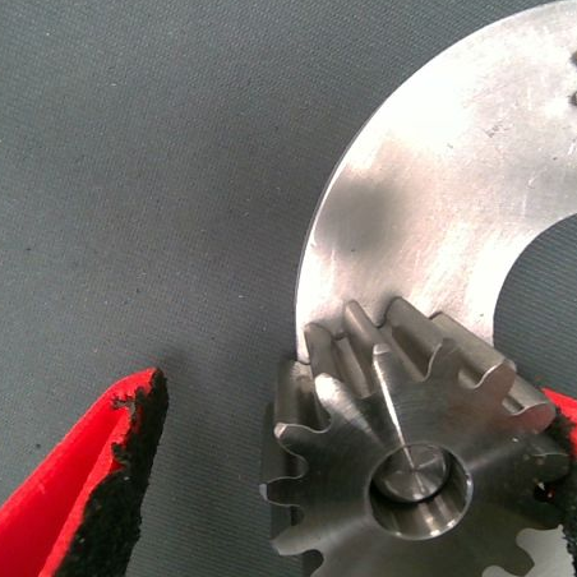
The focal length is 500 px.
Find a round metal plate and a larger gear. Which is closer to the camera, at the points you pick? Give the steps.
Round metal plate: at (475, 158), depth ≈ 10.2 cm
Larger gear: at (410, 456), depth ≈ 8.1 cm
Compare the depths: 8.1 < 10.2
Closer to the camera: larger gear
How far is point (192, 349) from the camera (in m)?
0.11
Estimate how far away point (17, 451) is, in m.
0.11
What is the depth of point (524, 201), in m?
0.10
